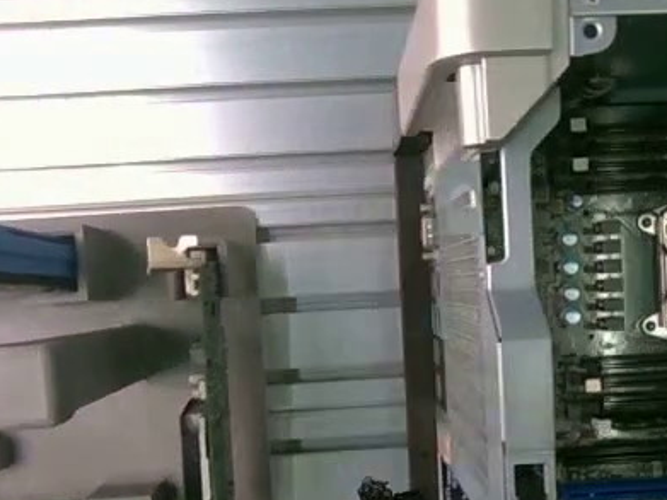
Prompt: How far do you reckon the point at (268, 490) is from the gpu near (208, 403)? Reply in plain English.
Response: They're about 9.9 centimeters apart.

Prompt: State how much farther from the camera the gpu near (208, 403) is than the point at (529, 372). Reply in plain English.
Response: Roughly 9.0 centimeters.

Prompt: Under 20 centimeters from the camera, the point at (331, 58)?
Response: nope

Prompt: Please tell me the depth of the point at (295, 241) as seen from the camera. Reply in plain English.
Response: It's about 38.0 centimeters away.

